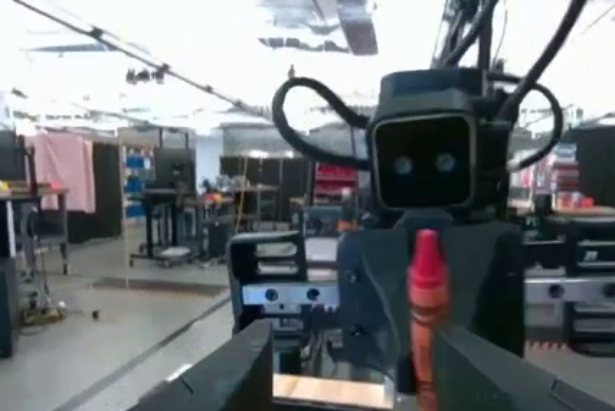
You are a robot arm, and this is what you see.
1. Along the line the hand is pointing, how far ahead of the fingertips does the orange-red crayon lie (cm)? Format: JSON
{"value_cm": 3.5}
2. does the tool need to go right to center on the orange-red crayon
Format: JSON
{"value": true}
